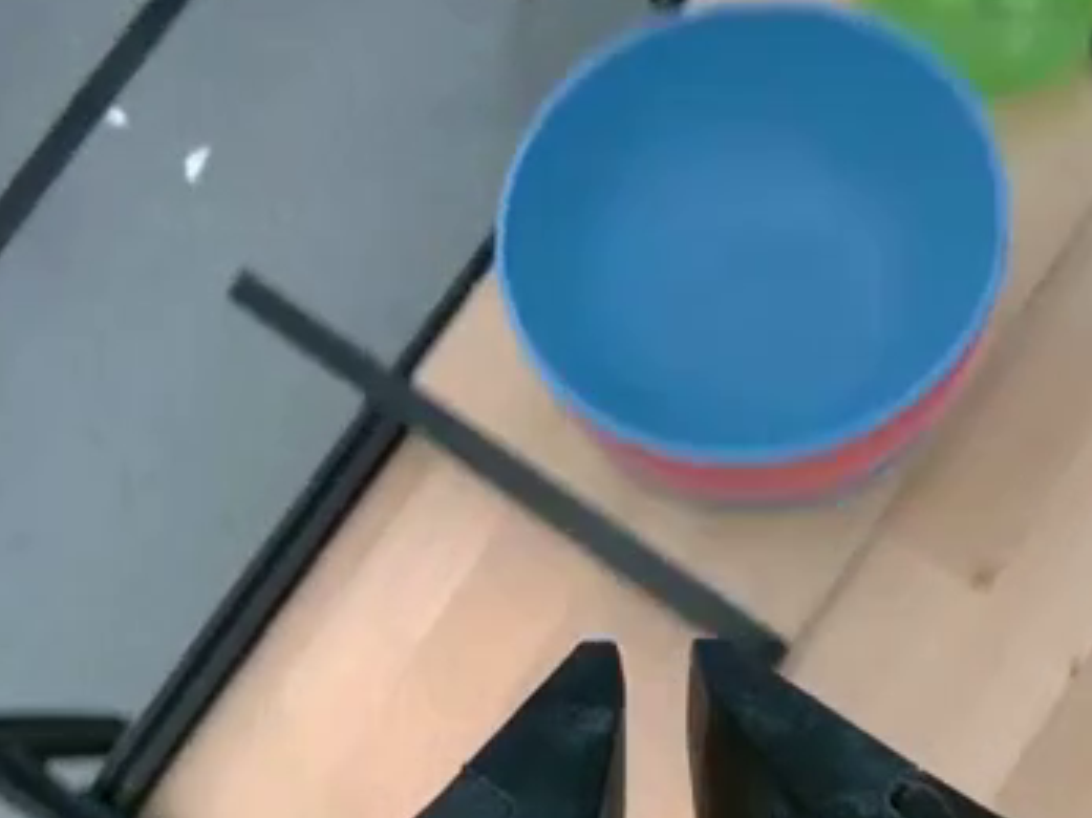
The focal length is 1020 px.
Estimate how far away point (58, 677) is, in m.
1.448
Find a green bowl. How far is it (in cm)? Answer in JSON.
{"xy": [1011, 23], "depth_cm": 42.5}
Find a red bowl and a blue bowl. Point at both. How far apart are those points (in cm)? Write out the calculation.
Red bowl: pixel (807, 479), depth ≈ 29.9 cm
Blue bowl: pixel (750, 215), depth ≈ 36.2 cm
Difference in the image plane ≈ 9.6 cm
Depth difference = 36.2 - 29.9 = 6.3 cm
Total distance = √(difference in the image plane² + depth difference²) = √(9.6² + 6.3²) = 11.5 cm
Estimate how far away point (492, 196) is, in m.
1.464
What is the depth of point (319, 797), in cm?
46.3
